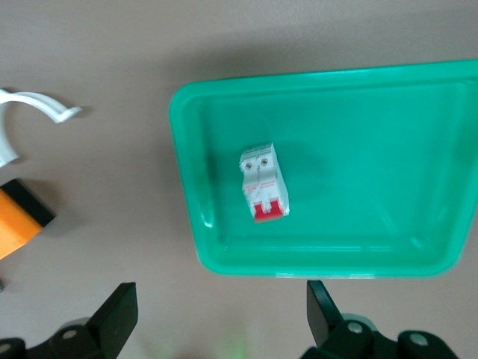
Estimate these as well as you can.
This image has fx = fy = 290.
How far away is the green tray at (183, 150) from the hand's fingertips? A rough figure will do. 20 centimetres
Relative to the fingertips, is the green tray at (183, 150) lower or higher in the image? higher
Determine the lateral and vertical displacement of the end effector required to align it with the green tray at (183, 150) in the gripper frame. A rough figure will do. left by 5 centimetres, up by 7 centimetres
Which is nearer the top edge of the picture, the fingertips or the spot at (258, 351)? the fingertips
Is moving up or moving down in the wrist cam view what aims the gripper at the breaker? up
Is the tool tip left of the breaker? yes
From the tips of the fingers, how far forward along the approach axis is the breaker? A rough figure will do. 14 centimetres
